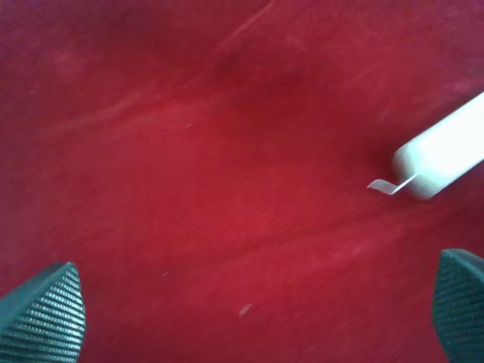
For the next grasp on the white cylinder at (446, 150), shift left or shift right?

right

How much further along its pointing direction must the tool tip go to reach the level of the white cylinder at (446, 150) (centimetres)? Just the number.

27.7

